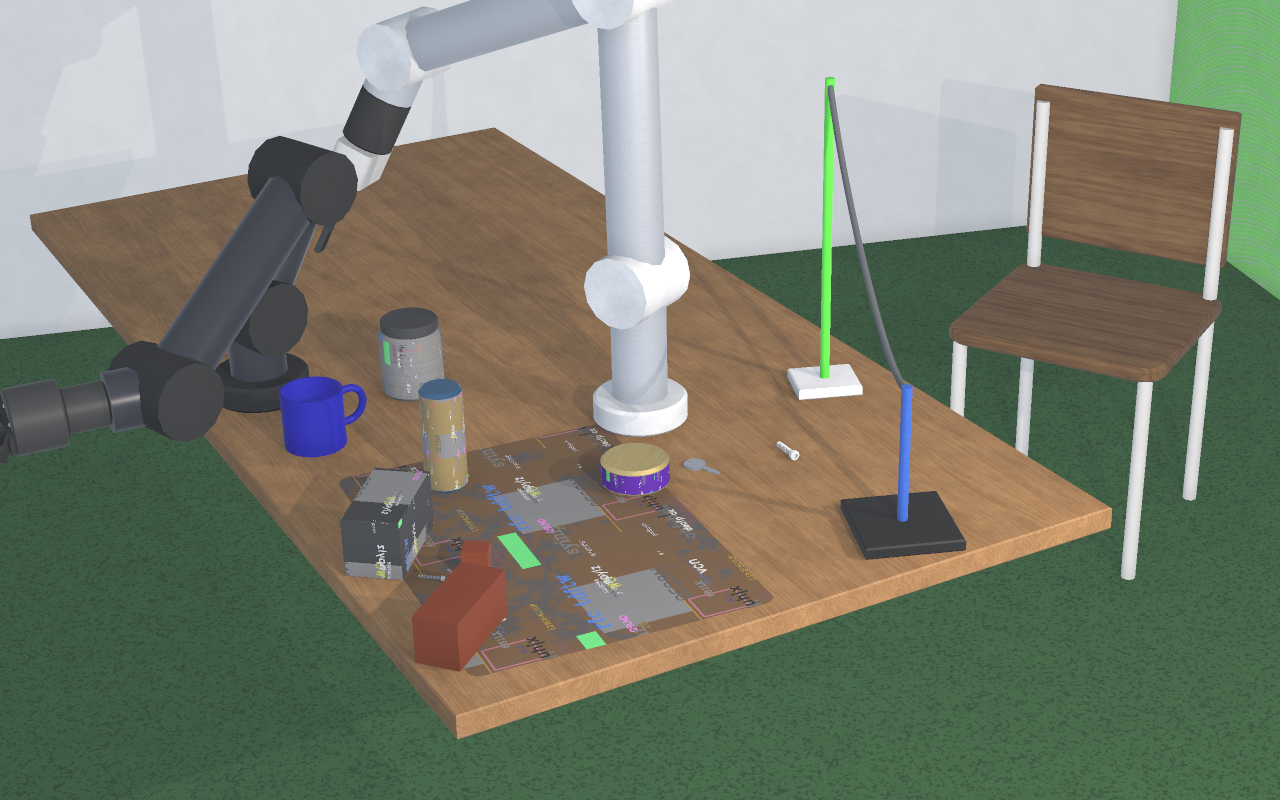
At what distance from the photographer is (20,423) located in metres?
2.479

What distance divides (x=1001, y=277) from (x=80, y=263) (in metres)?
2.944

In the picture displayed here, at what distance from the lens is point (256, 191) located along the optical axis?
2.792 m

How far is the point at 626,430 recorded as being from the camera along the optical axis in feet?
8.838

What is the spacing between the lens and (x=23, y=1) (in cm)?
502.6

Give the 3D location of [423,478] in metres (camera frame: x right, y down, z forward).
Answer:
(-0.253, 0.092, 2.449)

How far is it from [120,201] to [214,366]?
104.4 cm

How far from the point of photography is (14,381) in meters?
5.125

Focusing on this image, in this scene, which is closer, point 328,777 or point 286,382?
point 286,382

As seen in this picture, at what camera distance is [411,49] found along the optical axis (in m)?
2.788

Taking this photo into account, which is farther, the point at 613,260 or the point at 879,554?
the point at 613,260

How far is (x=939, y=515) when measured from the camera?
2.463 meters

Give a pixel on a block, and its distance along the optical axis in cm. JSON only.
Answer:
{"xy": [476, 552], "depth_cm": 237.5}

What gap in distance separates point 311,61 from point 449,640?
10.847ft

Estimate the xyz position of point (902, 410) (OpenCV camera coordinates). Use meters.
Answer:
(0.300, 0.012, 2.392)

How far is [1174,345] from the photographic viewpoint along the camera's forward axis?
4.053 metres

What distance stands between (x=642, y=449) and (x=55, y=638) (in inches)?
74.31

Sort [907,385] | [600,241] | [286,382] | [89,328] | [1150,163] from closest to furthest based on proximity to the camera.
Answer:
[907,385] → [286,382] → [600,241] → [1150,163] → [89,328]
